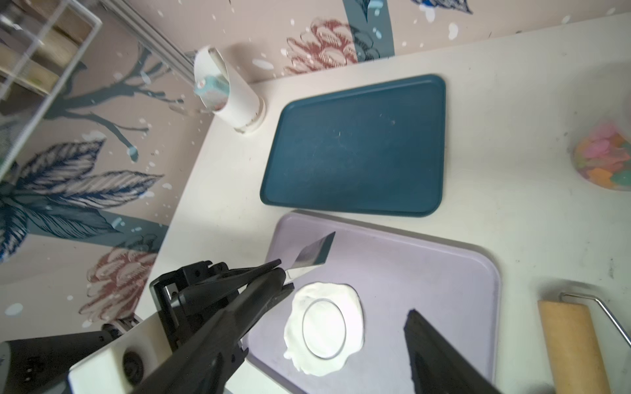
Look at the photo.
- Looking at the image, is the dumpling wrapper situated on the gripper's left or right?
- Right
- Looking at the image, is the ragged dough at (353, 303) situated on the gripper's left or right?
- Right
- Distance from the jaw tips to the dumpling wrapper along the approach axis (inches)?
- 6.9 in
- Would the hand remain short of the ragged dough following a 3.9 in forward move along its axis? Write 1 for yes and 0 for no.
- 1
